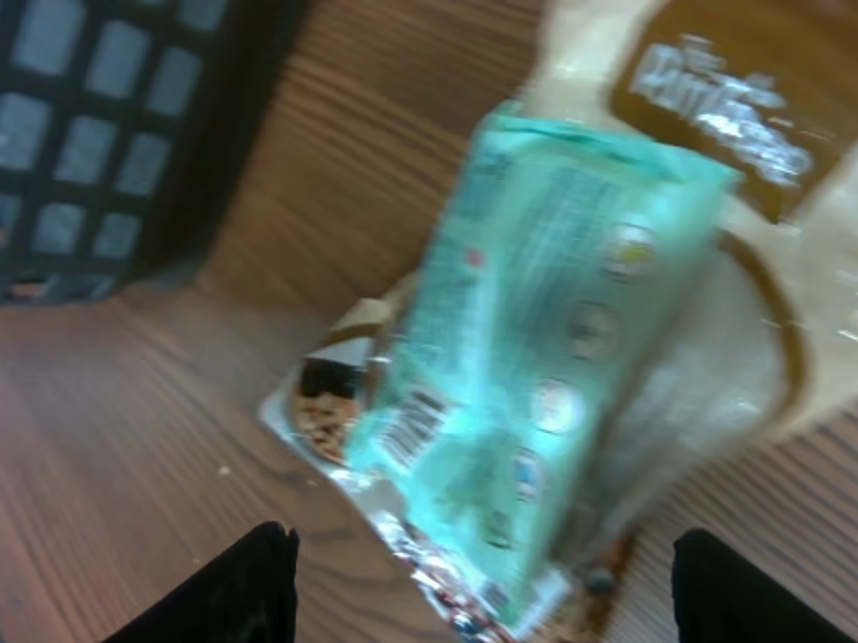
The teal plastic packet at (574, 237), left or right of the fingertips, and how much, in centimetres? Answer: I'd say 1.7 cm right.
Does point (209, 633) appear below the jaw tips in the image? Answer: Yes.
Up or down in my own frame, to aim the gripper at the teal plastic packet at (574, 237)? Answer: It's up in the gripper's frame.
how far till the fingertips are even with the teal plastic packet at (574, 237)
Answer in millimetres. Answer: About 67 mm, forward only.
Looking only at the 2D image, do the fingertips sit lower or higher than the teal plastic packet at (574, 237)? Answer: In the 2D image, the fingertips appear lower than the teal plastic packet at (574, 237).
